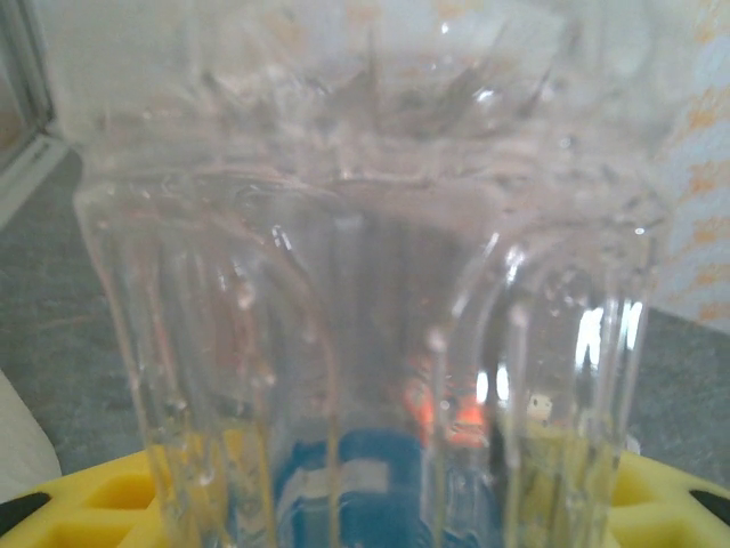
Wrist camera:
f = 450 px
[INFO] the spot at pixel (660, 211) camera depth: 22.0 in
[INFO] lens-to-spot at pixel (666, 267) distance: 24.7 in
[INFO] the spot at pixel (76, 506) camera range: 2.6 in
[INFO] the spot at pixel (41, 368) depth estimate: 15.7 in
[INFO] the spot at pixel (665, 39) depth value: 16.3 in
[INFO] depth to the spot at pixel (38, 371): 15.6 in
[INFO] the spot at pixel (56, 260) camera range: 17.9 in
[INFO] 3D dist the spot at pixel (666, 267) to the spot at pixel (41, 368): 30.0 in
